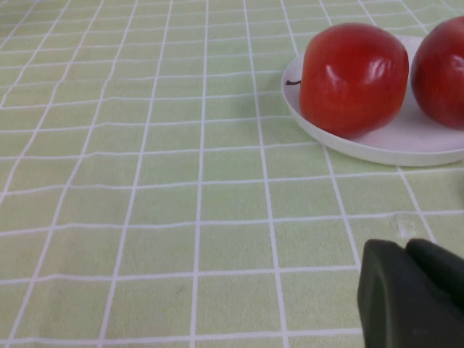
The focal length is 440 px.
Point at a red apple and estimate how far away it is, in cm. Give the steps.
Pixel: (437, 69)
Endpoints: (437, 25), (437, 122)
Span in the image = 122 - 25 = 97 px
Actual span: about 7.1 cm
Depth = focal length * actual span / span in the image = 440 * 7.1 / 97 = 32.2 cm
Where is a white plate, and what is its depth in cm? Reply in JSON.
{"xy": [413, 141], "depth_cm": 34.0}
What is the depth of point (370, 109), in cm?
29.9
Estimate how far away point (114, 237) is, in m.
0.288
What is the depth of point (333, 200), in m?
0.300
